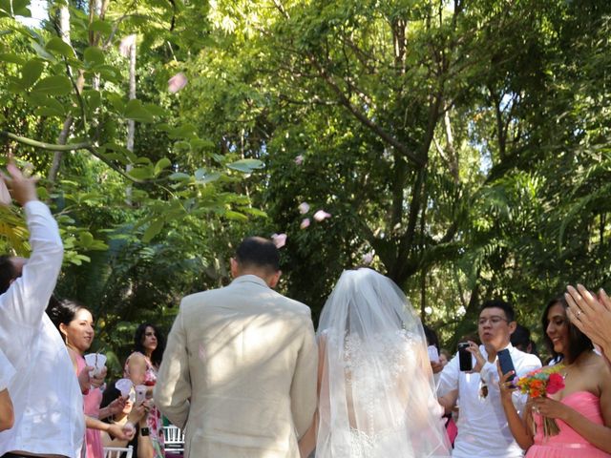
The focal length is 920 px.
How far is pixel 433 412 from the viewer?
5.43 meters

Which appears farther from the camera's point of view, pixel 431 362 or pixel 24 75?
pixel 431 362

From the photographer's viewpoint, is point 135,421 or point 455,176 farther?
point 455,176

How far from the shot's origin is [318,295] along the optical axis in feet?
60.4

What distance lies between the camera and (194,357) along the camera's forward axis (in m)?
4.72

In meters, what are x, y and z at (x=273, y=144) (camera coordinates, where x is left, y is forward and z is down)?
(0.62, 17.97, -1.65)

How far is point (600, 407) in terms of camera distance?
501cm

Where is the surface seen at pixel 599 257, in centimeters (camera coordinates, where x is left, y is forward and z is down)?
(-396, 1243, 38)

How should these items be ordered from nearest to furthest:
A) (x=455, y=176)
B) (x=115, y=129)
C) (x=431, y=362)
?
(x=115, y=129), (x=431, y=362), (x=455, y=176)

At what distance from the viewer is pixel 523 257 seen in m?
13.6

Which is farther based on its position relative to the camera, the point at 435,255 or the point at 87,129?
the point at 435,255

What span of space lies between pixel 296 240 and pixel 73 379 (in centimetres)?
1350

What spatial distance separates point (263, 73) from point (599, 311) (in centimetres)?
1418

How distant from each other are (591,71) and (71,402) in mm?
10759

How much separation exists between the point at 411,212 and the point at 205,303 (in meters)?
12.8

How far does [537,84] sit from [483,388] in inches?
444

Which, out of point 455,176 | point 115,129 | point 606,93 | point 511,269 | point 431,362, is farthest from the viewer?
point 455,176

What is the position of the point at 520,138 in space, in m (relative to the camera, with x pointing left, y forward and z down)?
(-4.29, 18.36, -1.80)

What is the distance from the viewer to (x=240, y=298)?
4.79 meters

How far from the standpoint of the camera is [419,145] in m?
17.5

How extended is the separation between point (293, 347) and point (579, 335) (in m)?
1.73

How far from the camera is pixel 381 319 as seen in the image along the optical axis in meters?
5.44

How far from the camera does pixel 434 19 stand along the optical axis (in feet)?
54.1
